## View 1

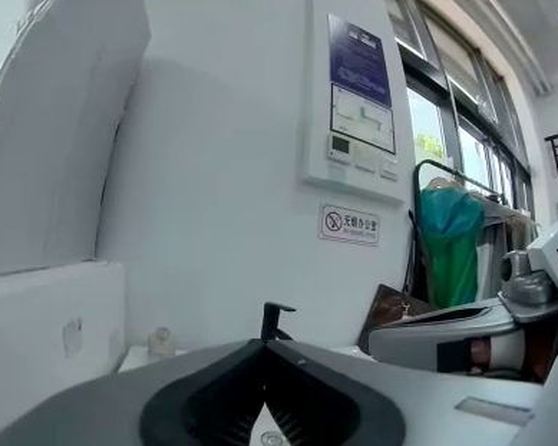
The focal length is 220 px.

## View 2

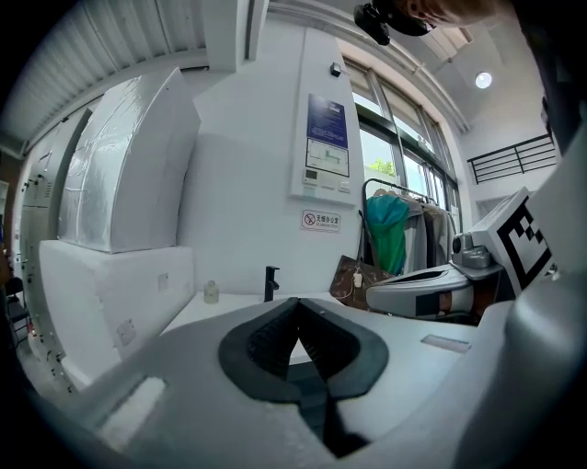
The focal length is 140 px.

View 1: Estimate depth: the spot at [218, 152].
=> Depth: 0.590 m.
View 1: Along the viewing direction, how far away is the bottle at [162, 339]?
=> Around 0.404 m.
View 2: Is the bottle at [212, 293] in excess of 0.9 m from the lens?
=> no
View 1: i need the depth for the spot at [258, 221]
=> Around 0.612 m.
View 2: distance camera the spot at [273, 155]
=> Estimated at 0.721 m.
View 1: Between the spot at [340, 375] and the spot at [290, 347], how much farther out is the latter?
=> Roughly 0.028 m.
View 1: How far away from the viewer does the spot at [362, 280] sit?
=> 0.717 m, roughly.
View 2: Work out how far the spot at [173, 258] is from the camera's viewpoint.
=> 0.425 m, roughly.
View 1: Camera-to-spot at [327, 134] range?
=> That's 0.682 m.
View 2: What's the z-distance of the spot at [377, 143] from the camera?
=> 1.441 m from the camera.
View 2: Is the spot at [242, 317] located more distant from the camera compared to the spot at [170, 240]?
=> no
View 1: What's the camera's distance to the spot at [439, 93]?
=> The camera is 1.510 m from the spot at [439, 93].
